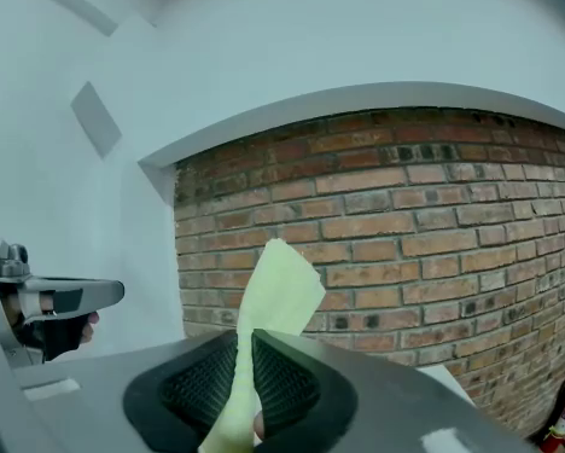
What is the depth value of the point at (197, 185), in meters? 0.554 m
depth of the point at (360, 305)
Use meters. 0.420 m
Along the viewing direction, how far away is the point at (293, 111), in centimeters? 40.7 cm
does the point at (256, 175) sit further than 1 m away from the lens no
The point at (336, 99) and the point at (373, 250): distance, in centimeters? 35.9 cm
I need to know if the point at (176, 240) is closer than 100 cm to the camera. yes
